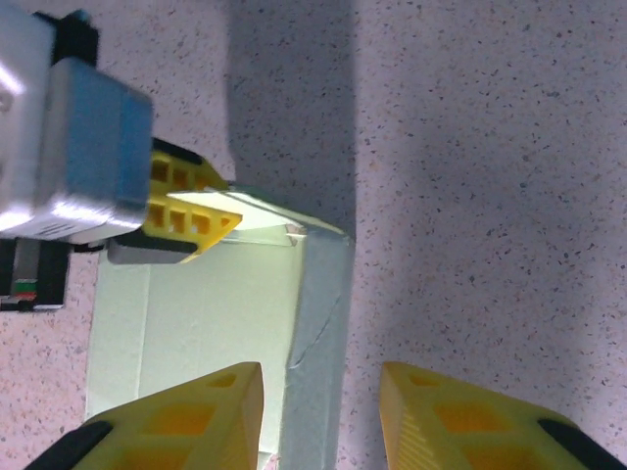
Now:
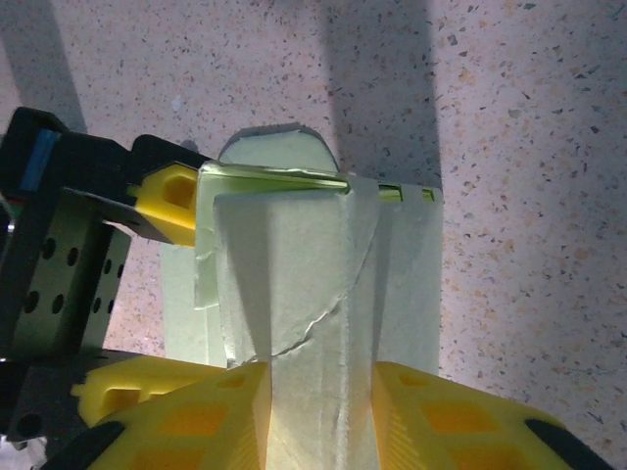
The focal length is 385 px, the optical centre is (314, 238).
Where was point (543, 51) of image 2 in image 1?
[416, 161]
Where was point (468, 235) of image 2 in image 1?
[367, 264]
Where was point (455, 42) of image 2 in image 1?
[369, 143]
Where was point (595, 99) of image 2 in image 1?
[439, 193]
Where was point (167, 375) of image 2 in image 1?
moved
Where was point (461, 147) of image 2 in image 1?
[367, 208]
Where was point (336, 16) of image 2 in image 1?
[292, 104]
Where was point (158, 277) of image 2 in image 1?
[86, 283]
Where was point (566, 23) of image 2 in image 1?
[428, 149]
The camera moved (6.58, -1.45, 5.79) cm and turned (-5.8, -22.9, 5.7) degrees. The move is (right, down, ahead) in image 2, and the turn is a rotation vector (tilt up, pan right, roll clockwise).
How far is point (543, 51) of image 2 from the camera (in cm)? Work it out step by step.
In image 1: (416, 161)
Lens distortion: small
With the camera's turn undone = (416, 161) rotated by (5.8, 22.9, -5.7) degrees = (605, 76)
Parallax in x = 605 - 543 = 62 px
Pixels from centre = 605 - 314 = 291 px
Depth = (focal length * move right - pixels from centre * move ahead) / parallax = (385 * 6.58 - 291 * 5.79) / 62 = (2533.3 - 1684.89) / 62 = 848.41 / 62 = 13.7 cm
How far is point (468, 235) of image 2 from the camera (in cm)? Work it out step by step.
In image 1: (367, 264)
Lens distortion: small
With the camera's turn undone = (367, 264) rotated by (5.8, 22.9, -5.7) degrees = (543, 211)
Parallax in x = 543 - 468 = 75 px
Pixels from centre = 543 - 314 = 229 px
Depth = (focal length * move right - pixels from centre * move ahead) / parallax = (385 * 6.58 - 229 * 5.79) / 75 = (2533.3 - 1325.91) / 75 = 1207.39 / 75 = 16.1 cm
